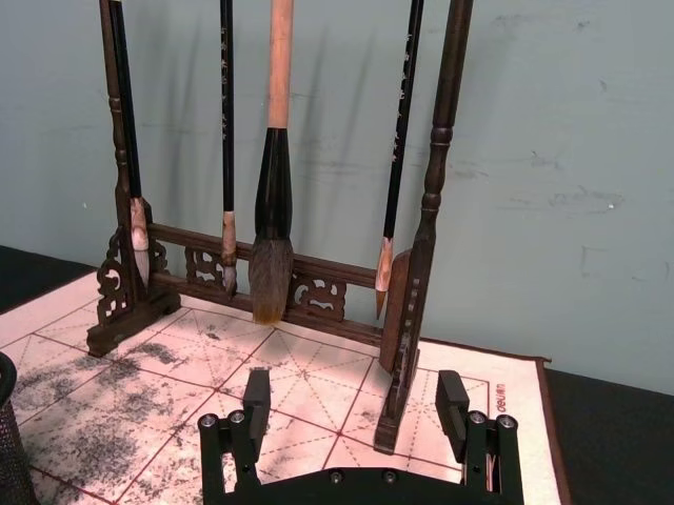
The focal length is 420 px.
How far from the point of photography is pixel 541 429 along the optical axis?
29.7cm

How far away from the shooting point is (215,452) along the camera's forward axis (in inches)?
4.98

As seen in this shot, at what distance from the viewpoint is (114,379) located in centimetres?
32.4

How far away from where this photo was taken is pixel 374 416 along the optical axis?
307mm

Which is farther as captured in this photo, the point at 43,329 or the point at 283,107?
the point at 43,329

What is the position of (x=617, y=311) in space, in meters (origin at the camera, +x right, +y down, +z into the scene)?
(0.246, 0.052, 0.357)

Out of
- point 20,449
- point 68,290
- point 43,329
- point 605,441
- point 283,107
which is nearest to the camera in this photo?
point 20,449

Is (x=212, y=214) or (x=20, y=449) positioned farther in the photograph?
(x=212, y=214)

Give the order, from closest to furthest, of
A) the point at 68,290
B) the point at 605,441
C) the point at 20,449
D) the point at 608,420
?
1. the point at 20,449
2. the point at 605,441
3. the point at 608,420
4. the point at 68,290

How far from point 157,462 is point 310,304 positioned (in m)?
0.144

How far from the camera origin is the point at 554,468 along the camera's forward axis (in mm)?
265

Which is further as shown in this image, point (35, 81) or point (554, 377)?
point (35, 81)

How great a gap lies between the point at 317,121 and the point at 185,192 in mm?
171

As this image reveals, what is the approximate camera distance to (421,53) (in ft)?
1.115

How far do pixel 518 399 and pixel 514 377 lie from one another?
0.097 feet

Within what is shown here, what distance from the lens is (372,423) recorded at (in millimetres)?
300

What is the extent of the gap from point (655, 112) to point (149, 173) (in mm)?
471

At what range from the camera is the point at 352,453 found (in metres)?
0.273

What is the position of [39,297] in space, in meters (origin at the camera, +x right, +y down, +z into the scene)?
(-0.312, 0.047, 0.434)

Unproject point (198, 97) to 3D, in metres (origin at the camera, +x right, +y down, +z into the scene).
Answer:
(-0.135, -0.155, 0.410)

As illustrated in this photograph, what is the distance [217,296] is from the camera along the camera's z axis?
1.130ft

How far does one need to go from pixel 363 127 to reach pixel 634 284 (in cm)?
26.7

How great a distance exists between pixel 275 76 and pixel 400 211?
18.2 cm
